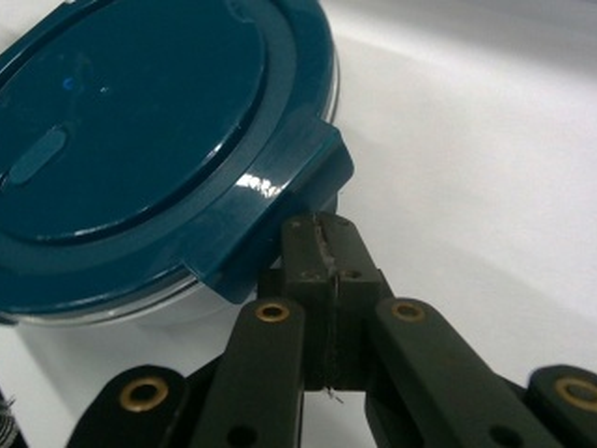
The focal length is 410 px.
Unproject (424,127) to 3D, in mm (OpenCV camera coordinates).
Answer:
(55, -42, 181)

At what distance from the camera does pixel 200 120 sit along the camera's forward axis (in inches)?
4.55

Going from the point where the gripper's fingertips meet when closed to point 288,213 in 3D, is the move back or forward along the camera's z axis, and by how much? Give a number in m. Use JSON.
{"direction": "back", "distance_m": 0.021}

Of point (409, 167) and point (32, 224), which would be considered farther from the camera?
point (409, 167)

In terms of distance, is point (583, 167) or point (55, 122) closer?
point (55, 122)

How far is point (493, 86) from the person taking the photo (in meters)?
0.183

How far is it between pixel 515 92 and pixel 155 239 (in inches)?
6.39

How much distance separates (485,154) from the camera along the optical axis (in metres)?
0.169

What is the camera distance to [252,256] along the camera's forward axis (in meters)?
0.089

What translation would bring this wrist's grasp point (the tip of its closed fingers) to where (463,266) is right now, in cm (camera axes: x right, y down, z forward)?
(5.6, 0.9, 3.7)

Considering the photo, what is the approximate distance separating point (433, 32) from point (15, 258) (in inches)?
8.10

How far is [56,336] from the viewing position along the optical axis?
0.175 meters

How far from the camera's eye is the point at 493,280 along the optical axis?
14.5 centimetres

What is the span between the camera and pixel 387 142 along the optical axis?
18.2 centimetres

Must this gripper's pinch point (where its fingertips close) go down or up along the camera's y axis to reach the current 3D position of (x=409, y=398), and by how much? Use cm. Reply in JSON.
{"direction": "down", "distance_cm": 1.8}

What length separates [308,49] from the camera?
10.6 cm

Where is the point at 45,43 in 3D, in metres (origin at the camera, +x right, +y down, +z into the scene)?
(-0.103, -0.074, 0.160)

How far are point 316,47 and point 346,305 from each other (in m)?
0.067

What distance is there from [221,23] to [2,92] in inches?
3.65

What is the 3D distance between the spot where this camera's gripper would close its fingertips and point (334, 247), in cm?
2.6

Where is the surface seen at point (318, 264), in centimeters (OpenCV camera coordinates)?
(0.4, 0.8, 8.0)

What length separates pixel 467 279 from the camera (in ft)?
0.485

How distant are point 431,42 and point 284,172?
15.6cm

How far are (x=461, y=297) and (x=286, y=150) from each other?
0.300ft

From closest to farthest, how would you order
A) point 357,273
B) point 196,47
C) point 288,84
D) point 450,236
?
point 357,273 < point 288,84 < point 196,47 < point 450,236

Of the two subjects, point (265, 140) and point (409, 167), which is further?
point (409, 167)

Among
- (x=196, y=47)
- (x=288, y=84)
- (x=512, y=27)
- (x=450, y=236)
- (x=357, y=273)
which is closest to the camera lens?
(x=357, y=273)
